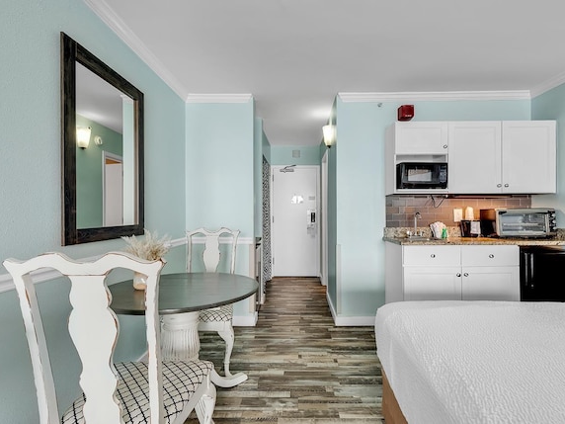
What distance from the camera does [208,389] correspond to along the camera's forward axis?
1.51 m

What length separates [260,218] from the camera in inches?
175

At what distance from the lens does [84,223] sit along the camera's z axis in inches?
72.3

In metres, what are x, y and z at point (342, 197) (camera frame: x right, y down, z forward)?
(0.64, -0.16, 3.50)

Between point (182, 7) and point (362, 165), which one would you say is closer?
point (182, 7)

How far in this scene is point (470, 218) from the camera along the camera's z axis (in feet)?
11.0

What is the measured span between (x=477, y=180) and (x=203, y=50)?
2.73 metres

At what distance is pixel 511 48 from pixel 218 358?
336 centimetres

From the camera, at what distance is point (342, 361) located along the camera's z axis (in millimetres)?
2649

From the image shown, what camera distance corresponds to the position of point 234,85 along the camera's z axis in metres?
3.25

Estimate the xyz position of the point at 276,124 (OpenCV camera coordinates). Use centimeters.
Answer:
(-9, -122, 458)

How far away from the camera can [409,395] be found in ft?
4.05

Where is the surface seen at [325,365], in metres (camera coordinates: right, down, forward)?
(0.34, 1.20, 2.58)

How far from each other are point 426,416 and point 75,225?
1.80 m

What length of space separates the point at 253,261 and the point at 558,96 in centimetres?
335

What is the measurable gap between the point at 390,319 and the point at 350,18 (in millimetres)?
1845

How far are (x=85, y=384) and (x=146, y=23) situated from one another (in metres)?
2.13

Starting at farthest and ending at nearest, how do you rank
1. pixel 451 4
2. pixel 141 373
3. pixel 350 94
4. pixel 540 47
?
pixel 350 94 > pixel 540 47 > pixel 451 4 > pixel 141 373

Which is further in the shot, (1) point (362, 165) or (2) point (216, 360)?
(1) point (362, 165)

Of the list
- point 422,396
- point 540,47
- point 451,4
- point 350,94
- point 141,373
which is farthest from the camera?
point 350,94

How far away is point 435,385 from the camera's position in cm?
103

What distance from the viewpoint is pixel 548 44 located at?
2.43 metres

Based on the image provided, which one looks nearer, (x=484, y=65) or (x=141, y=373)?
(x=141, y=373)
